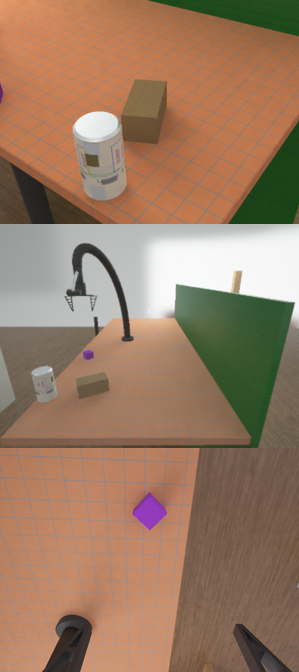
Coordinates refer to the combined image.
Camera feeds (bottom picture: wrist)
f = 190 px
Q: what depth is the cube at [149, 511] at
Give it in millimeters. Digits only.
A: 321
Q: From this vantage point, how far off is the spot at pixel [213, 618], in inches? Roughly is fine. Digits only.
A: 69
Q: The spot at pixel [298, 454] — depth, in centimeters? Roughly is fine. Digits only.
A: 112
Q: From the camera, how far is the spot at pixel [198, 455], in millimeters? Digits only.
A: 318
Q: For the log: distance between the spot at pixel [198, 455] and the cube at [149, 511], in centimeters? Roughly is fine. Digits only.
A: 12
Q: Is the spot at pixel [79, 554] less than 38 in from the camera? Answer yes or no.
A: Yes.
